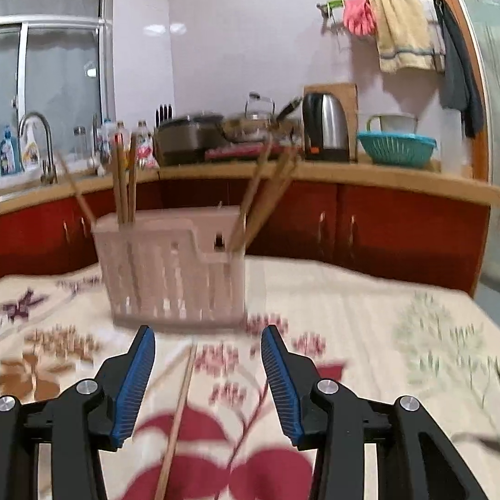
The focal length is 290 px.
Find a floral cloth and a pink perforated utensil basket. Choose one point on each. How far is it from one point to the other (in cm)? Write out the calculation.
Floral cloth: at (25, 338), depth ~ 35.0 cm
Pink perforated utensil basket: at (166, 273), depth ~ 32.6 cm
Difference in the image plane ~ 24.7 cm
Depth difference = 35.0 - 32.6 = 2.4 cm
Straight-line distance = sqrt(difference in the image plane**2 + depth difference**2) = sqrt(24.7**2 + 2.4**2) = 24.8 cm
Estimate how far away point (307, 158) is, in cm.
79.4
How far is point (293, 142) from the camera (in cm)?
102.2
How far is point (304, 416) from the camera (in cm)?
6.8
